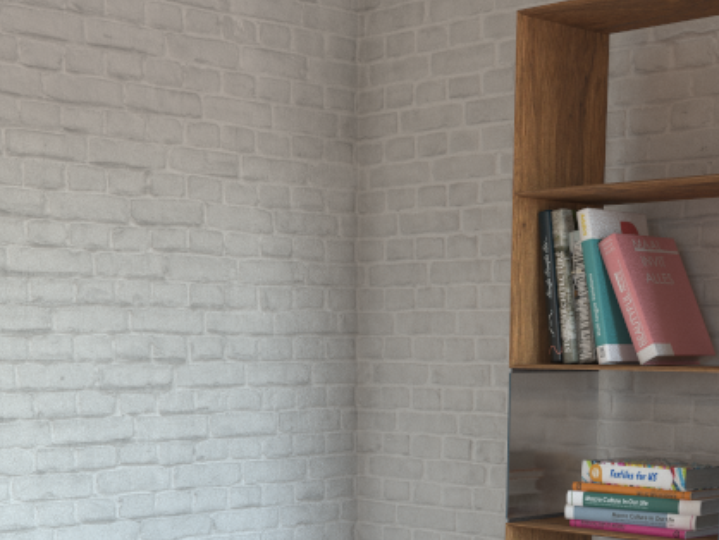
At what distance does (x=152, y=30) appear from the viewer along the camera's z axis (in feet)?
14.6

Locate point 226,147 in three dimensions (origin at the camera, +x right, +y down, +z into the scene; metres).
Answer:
(-0.38, -0.34, 4.60)

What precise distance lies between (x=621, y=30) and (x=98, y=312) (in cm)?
157

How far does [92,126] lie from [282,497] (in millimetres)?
1226

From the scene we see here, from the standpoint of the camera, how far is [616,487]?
3727 mm

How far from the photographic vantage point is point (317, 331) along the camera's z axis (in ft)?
15.8

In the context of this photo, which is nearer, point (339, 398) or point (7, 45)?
point (7, 45)

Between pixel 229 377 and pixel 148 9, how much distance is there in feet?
3.34

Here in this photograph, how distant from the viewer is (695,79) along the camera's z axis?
4.06 m

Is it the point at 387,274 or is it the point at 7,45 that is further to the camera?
the point at 387,274

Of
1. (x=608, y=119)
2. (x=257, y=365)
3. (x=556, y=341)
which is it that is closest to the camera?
(x=556, y=341)

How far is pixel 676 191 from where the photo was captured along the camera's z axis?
3765 mm

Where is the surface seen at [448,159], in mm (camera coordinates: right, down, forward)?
(263, -312, 4677)

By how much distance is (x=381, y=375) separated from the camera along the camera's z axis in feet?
15.9

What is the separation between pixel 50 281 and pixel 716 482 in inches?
72.2

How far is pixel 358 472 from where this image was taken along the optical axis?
4911 mm

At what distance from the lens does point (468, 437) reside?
4.57m

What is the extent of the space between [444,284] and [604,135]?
2.41 feet

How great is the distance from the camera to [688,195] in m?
3.85

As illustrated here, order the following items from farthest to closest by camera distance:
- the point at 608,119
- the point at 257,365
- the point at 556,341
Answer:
the point at 257,365 > the point at 608,119 > the point at 556,341

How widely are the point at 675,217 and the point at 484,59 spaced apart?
83 cm

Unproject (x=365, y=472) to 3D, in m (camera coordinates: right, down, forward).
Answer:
(0.02, 0.64, 4.89)

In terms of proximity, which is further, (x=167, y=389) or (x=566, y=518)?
(x=167, y=389)
